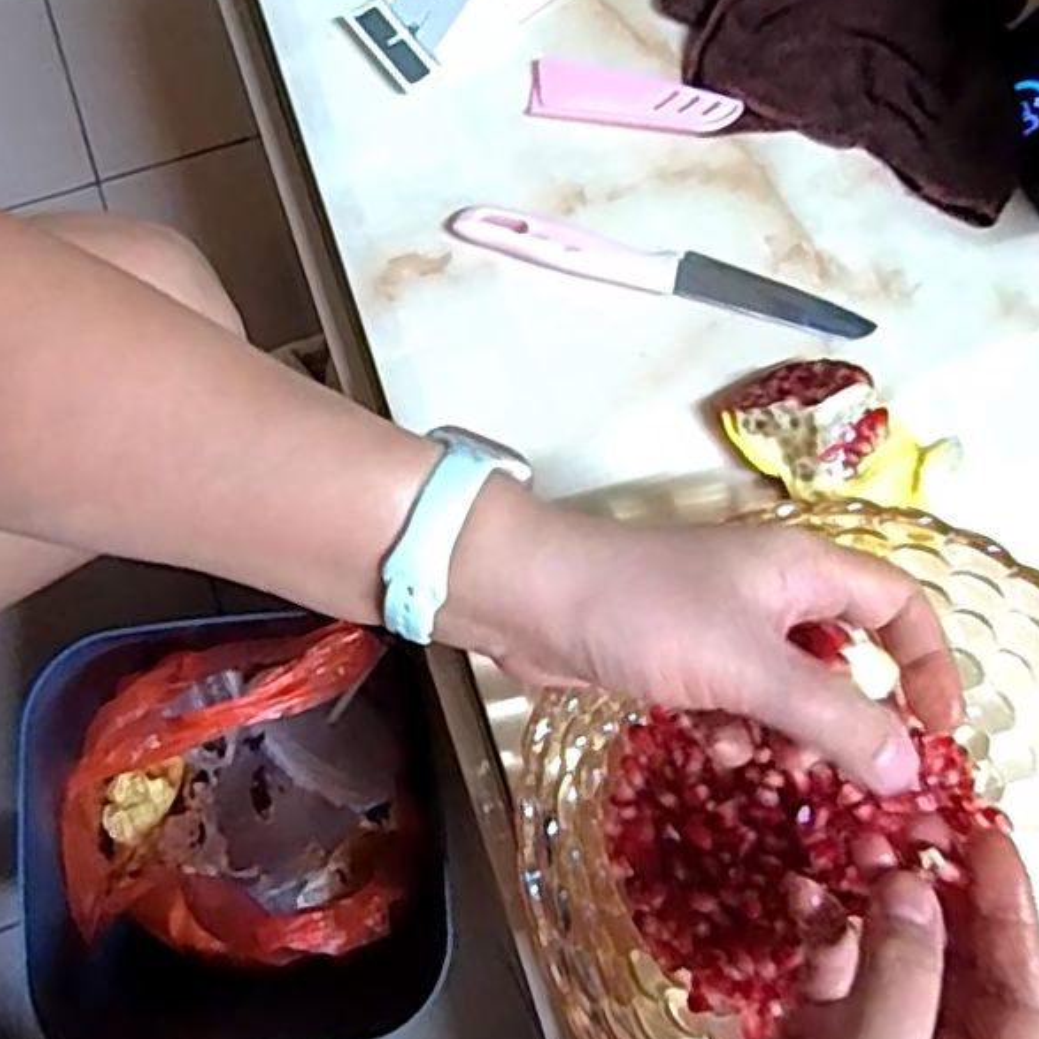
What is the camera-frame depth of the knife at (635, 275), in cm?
46.6
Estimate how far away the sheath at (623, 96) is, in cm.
48.5
